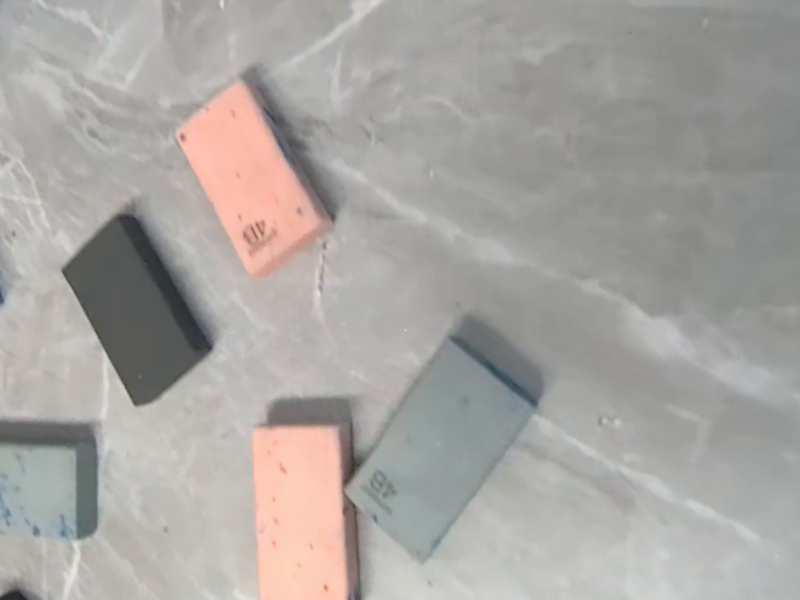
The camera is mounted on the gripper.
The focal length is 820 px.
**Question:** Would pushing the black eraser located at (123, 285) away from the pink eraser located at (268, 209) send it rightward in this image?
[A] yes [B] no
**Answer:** [B]

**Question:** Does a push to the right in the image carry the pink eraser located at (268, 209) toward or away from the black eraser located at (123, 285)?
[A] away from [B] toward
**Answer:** [A]

